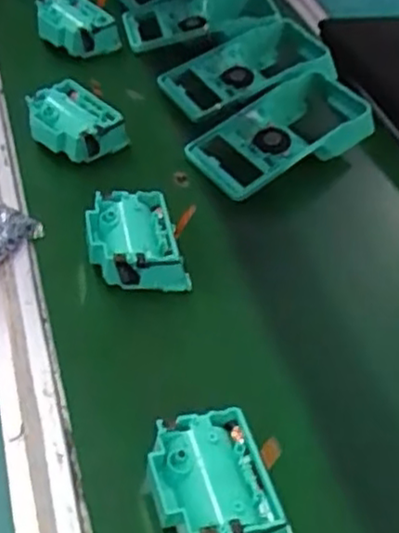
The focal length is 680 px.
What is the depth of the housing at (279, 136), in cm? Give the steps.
Opposite edges: (202, 174), (359, 96)
Actual span ≈ 17.1 cm
Span in the image = √((359 − 202)² + (174 − 96)²) = 175 px
Distance from the camera = focal length × actual span ÷ span in the image = 680 × 17.1 ÷ 175 = 66.4 cm
